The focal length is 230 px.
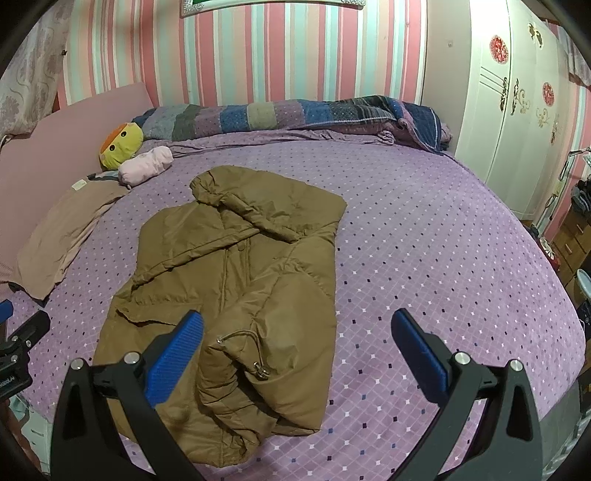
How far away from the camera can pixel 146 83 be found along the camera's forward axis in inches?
50.12

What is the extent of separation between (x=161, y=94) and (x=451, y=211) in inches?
86.33

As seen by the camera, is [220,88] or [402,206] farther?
[220,88]

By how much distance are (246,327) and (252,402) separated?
0.113 metres

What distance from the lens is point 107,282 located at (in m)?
0.460

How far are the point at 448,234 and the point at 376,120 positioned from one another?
925 millimetres

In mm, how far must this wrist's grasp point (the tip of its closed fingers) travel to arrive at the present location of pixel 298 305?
190

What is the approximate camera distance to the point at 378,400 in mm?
288

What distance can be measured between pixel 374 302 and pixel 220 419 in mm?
365

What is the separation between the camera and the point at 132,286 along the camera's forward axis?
0.422 m

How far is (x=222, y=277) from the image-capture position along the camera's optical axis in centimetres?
45.7

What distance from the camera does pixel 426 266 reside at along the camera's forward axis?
20.39 inches

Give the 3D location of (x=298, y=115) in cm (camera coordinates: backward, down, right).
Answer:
(-118.1, -74.0, 1.2)

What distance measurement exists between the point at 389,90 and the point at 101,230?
6.928 feet

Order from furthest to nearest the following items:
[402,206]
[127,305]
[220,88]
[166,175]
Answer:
[220,88] > [166,175] > [402,206] > [127,305]

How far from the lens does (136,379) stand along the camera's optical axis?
5.4 cm

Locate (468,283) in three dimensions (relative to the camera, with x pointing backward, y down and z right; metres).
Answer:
(-0.460, 0.106, 0.447)

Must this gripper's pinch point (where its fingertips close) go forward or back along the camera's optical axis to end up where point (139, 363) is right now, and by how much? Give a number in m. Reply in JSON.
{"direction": "back", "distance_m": 0.068}

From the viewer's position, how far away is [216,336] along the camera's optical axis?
0.715ft

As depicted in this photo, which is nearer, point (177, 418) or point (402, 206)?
point (177, 418)

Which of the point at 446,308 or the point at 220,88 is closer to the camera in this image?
the point at 446,308

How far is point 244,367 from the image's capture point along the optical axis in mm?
228

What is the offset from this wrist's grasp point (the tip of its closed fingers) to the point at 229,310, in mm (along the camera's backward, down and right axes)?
(-140, 49, -85)

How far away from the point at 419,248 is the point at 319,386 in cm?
46.6

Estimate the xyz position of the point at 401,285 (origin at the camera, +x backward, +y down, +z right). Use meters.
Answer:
(-0.478, 0.098, 0.243)

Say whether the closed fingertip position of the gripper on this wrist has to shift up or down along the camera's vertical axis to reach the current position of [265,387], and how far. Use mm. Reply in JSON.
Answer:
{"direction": "down", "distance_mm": 132}

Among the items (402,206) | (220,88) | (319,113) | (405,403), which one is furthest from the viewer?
(220,88)
